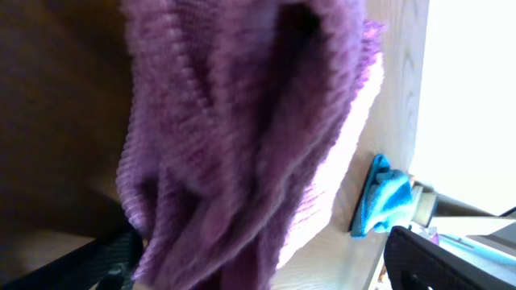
<question>How far forward, along the gripper's axis, is the blue cloth located at x=385, y=205 from the tips of the jaws?
A) 427 millimetres B) 225 millimetres C) 62 millimetres D) 119 millimetres</question>
<answer>B</answer>
<question>How far must I translate sideways so my jaws align with the blue cloth located at x=385, y=205?
A) right by 178 millimetres B) left by 178 millimetres</question>
<answer>A</answer>
